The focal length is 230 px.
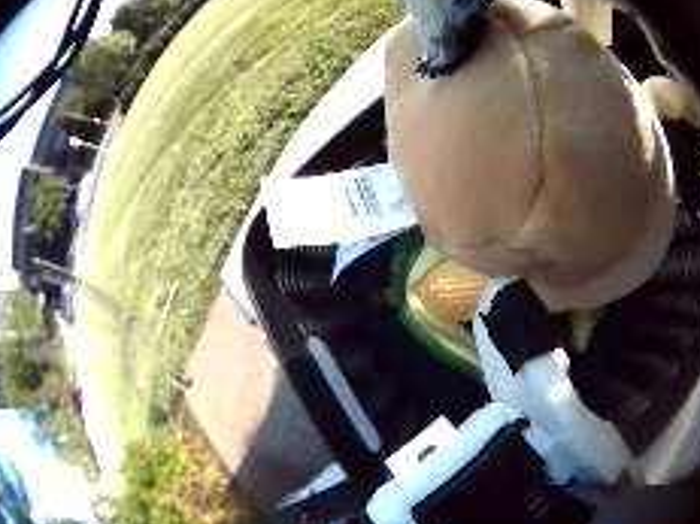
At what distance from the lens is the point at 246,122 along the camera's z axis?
1.28 meters

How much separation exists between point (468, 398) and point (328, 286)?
0.19 meters

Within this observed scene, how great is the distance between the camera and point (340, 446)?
0.407 feet

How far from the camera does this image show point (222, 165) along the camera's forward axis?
133.3 centimetres

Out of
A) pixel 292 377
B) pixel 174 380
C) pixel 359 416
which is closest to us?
pixel 292 377

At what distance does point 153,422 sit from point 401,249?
3328 mm

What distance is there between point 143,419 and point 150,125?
433.8cm

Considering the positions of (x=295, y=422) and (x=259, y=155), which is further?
(x=259, y=155)

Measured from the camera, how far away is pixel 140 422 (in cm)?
184.2

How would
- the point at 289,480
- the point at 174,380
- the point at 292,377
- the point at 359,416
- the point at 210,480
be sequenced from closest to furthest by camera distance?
the point at 292,377 → the point at 359,416 → the point at 289,480 → the point at 210,480 → the point at 174,380

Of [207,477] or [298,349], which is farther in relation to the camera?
[207,477]

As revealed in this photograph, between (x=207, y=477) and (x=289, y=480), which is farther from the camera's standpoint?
(x=207, y=477)

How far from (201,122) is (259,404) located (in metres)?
2.28

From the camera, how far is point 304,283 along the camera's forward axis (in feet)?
0.70

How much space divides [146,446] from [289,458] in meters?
1.28

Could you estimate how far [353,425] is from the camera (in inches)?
5.76

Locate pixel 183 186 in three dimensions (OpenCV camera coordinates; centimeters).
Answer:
(-135.6, -67.8, 159.5)

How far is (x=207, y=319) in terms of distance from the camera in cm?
126.6

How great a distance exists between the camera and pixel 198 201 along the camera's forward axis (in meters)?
1.43

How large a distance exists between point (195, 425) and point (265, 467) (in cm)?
80.3

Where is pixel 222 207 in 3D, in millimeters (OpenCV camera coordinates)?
(-760, -351, 1269)

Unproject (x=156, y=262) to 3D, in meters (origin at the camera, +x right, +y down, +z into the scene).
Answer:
(-1.804, -0.058, 1.721)

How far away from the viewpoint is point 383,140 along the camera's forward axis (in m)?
0.17
